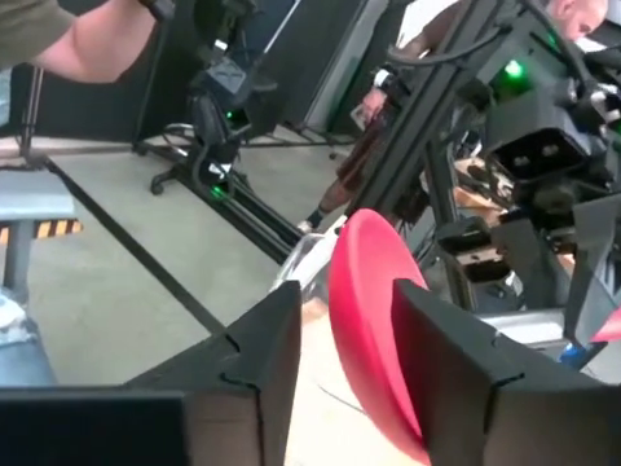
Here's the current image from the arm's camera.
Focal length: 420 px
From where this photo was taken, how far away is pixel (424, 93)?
Depth: 0.409m.

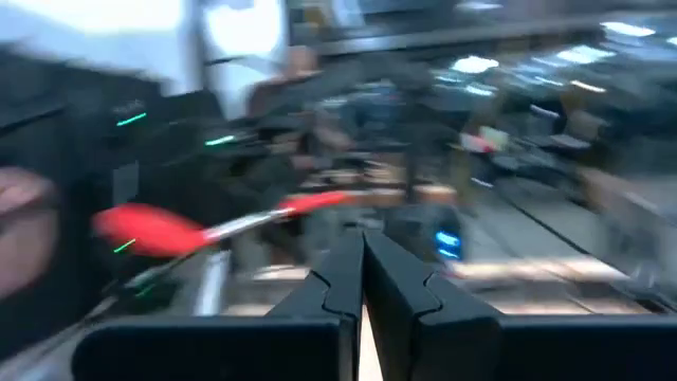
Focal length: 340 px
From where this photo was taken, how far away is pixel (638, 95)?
Depth: 3.648m.

